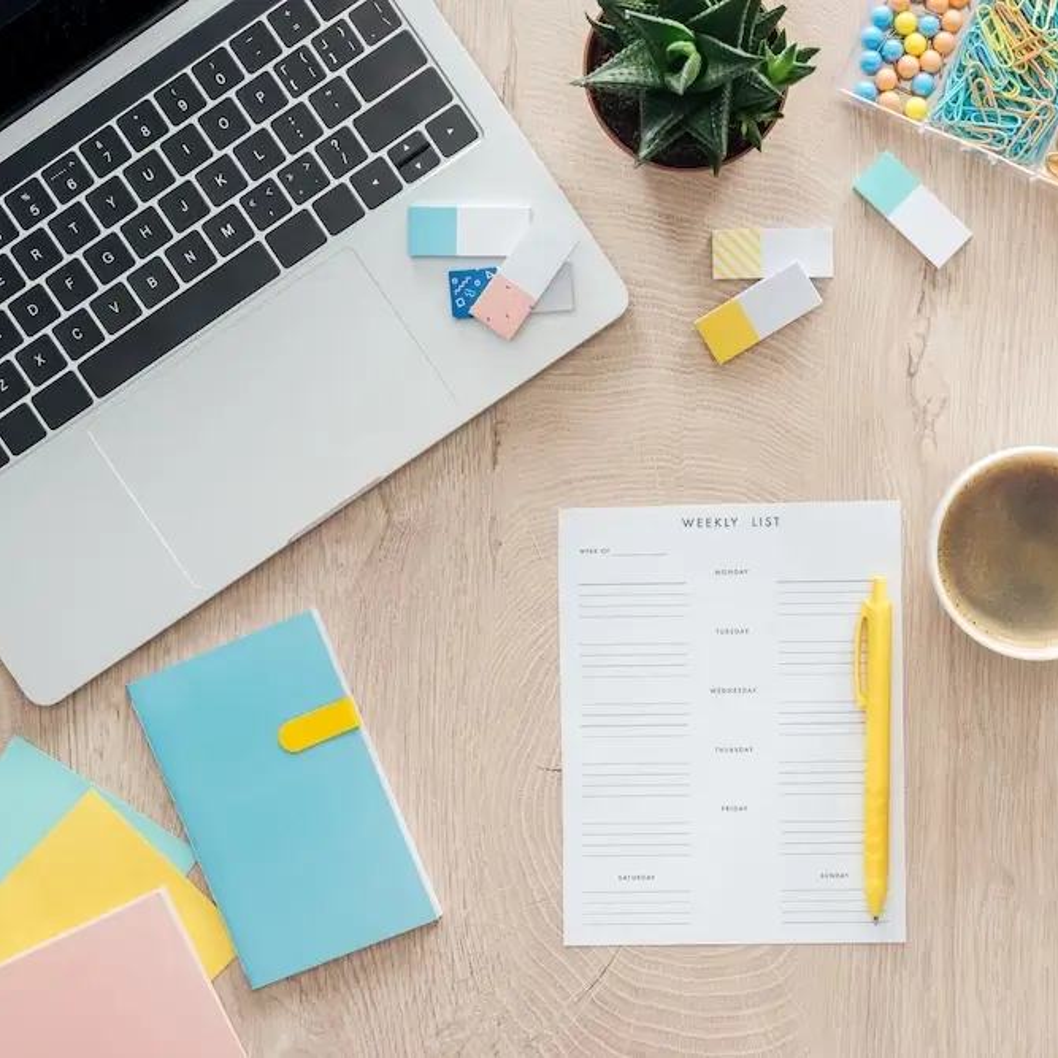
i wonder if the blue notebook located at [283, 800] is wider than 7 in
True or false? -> False
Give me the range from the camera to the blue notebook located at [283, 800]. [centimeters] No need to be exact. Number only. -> 69
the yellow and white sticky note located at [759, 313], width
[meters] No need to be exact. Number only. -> 0.02
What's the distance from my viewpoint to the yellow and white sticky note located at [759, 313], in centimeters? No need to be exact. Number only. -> 69
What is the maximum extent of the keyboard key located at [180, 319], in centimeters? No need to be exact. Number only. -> 9
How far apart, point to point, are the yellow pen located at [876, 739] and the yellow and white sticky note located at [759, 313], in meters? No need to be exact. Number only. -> 0.19
